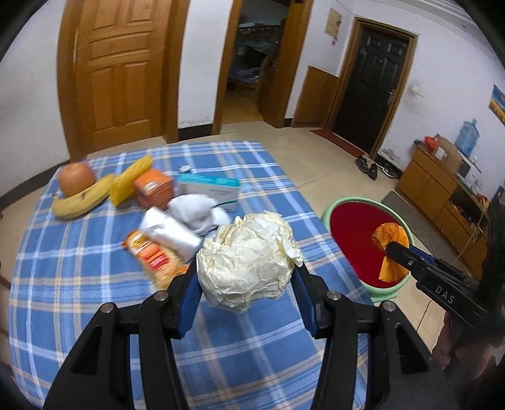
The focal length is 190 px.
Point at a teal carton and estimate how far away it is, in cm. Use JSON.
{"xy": [223, 190], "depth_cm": 26.6}
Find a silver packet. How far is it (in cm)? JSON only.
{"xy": [163, 229], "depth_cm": 19.9}
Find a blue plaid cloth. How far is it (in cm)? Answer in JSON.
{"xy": [258, 358], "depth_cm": 15.4}
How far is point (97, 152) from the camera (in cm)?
129.7
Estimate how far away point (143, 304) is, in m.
0.064
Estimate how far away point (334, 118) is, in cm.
257.7
